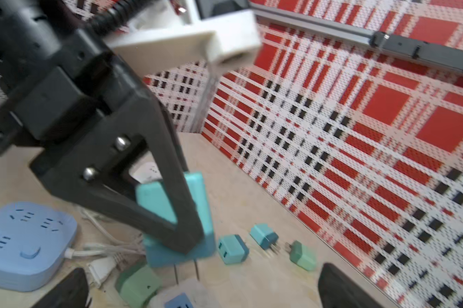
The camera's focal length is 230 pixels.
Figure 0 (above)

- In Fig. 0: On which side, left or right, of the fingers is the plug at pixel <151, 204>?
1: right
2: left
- 2
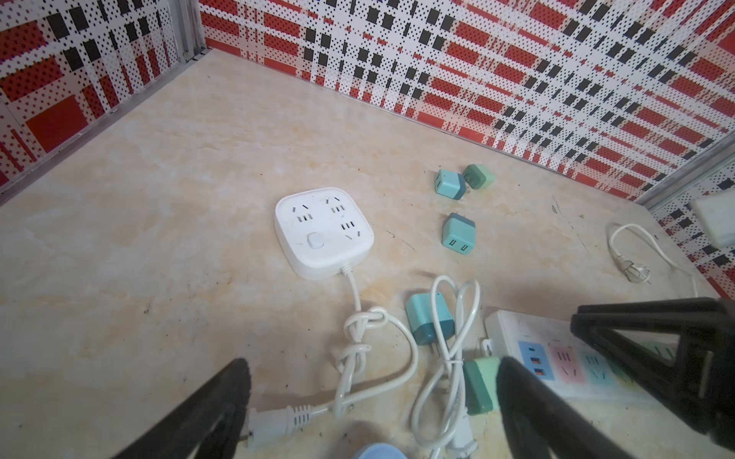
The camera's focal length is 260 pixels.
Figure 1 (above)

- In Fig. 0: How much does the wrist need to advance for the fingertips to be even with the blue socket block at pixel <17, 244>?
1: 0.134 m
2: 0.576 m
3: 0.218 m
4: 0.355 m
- 1
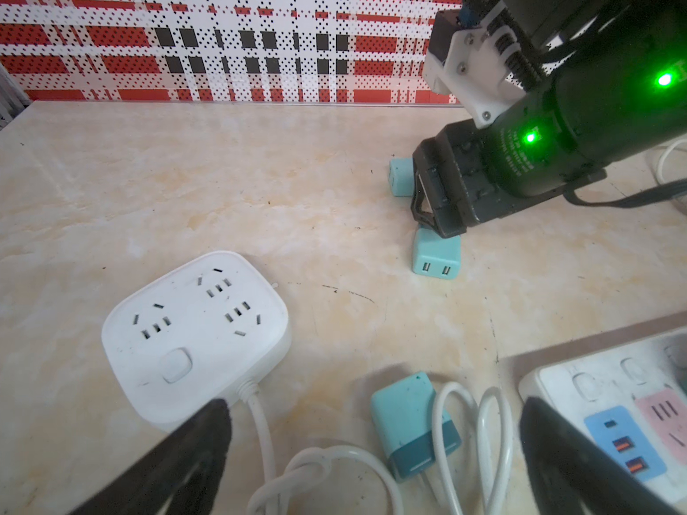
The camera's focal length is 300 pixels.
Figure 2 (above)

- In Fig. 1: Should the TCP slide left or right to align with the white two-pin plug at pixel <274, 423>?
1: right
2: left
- 2
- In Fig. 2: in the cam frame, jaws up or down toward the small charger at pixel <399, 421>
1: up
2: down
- 2
